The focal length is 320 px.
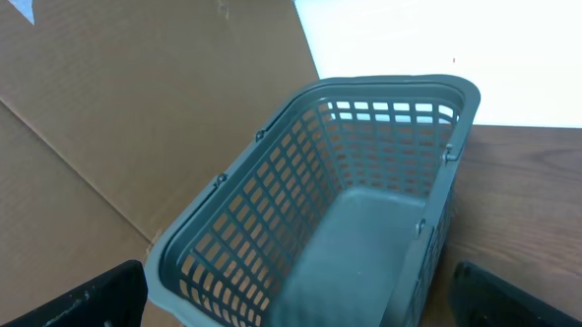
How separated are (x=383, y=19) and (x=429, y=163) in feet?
1.155

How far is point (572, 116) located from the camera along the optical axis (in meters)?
0.635

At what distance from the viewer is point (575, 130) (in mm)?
636

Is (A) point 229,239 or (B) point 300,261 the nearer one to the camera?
(A) point 229,239

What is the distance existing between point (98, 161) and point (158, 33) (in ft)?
0.710

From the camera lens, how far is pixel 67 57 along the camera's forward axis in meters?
0.415

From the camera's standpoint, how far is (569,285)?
44.8 cm

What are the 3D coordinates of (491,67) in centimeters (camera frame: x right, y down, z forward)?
(41.7, -19.9, 65.4)

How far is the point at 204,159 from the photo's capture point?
1.982ft

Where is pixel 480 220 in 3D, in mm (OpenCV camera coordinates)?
(341, 102, 569)

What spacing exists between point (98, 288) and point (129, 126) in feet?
1.522

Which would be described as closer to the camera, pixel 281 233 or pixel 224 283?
pixel 224 283

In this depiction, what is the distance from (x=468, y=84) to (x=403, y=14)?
338 millimetres

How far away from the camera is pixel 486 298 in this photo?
7.5cm

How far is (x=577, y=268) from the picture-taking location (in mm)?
460

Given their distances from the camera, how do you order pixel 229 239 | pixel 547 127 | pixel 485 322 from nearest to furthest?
pixel 485 322 → pixel 229 239 → pixel 547 127

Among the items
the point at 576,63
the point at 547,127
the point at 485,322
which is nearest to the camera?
the point at 485,322

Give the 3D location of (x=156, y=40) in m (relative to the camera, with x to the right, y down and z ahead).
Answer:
(-0.212, -0.193, 0.504)

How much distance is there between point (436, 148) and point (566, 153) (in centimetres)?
31.1

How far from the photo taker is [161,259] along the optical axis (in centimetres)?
37.6

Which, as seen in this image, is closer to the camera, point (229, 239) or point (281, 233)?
point (229, 239)

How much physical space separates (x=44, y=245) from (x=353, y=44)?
71.5 cm

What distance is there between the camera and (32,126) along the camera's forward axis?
395 millimetres
